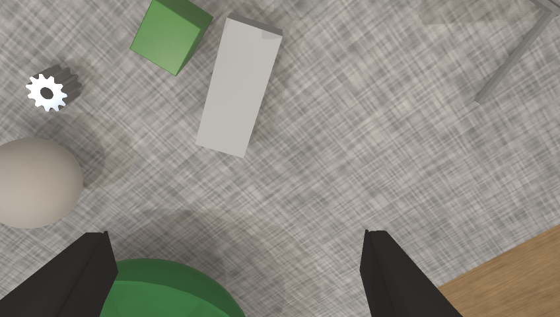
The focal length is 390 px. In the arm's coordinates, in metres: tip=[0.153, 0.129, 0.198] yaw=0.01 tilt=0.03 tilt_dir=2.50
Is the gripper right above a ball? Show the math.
Ball: pixel (37, 182)
Spot straight below the gripper: (261, 95)
Error right in the image ≈ -0.128 m
Error up in the image ≈ -0.043 m
Image right, in the arm's axes = (cos(yaw), sin(yaw)) = (cos(0.01), sin(0.01)) = (1.000, 0.010)
Image up, in the arm's axes = (-sin(yaw), cos(yaw)) = (-0.010, 1.000)
Move = error right * image right + error up * image up = -0.128 * (1.000, 0.010) + (-0.043) * (-0.010, 1.000) = (-0.128, -0.044) m
Target = tip + move = (0.153, 0.129) + (-0.128, -0.044) = (0.025, 0.085) m
Length of the move = sqrt((-0.128)^2 + (-0.044)^2) = 0.135 m
Lined up (within 0.02 m)? 0.135 >= 0.02, so no
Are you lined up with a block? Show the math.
Block: pixel (238, 84)
Spot straight below the gripper: (261, 95)
Error right in the image ≈ -0.014 m
Error up in the image ≈ 0.007 m
Image right, in the arm's axes = (cos(yaw), sin(yaw)) = (cos(0.01), sin(0.01)) = (1.000, 0.010)
Image up, in the arm's axes = (-sin(yaw), cos(yaw)) = (-0.010, 1.000)
Move = error right * image right + error up * image up = -0.014 * (1.000, 0.010) + 0.007 * (-0.010, 1.000) = (-0.014, 0.007) m
Target = tip + move = (0.153, 0.129) + (-0.014, 0.007) = (0.139, 0.136) m
Length of the move = sqrt((-0.014)^2 + 0.007^2) = 0.016 m
Lined up (within 0.02 m)? 0.016 < 0.02, so yes
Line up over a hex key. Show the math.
Hex key: pixel (522, 47)
Spot straight below the gripper: (261, 95)
Error right in the image ≈ 0.151 m
Error up in the image ≈ 0.025 m
Image right, in the arm's axes = (cos(yaw), sin(yaw)) = (cos(0.01), sin(0.01)) = (1.000, 0.010)
Image up, in the arm's axes = (-sin(yaw), cos(yaw)) = (-0.010, 1.000)
Move = error right * image right + error up * image up = 0.151 * (1.000, 0.010) + 0.025 * (-0.010, 1.000) = (0.151, 0.027) m
Target = tip + move = (0.153, 0.129) + (0.151, 0.027) = (0.304, 0.156) m
Length of the move = sqrt(0.151^2 + 0.027^2) = 0.153 m
Lined up before moving (within 0.02 m)? 0.153 >= 0.02, so no
